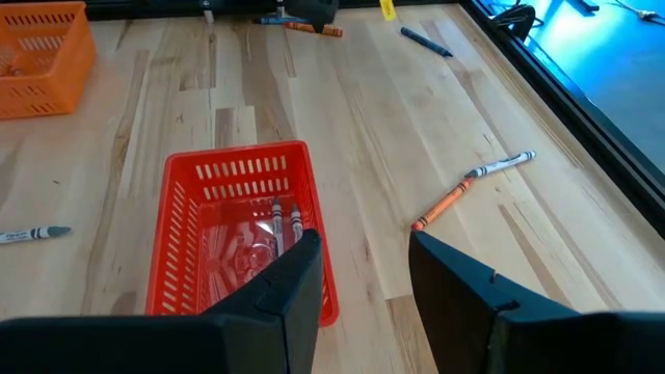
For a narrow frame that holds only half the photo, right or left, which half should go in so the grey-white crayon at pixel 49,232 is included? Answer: Left.
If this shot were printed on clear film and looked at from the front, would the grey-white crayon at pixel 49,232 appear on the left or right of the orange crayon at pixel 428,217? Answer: Left.
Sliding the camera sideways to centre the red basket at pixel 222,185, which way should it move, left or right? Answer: Left.
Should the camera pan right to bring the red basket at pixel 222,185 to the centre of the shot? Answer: No.
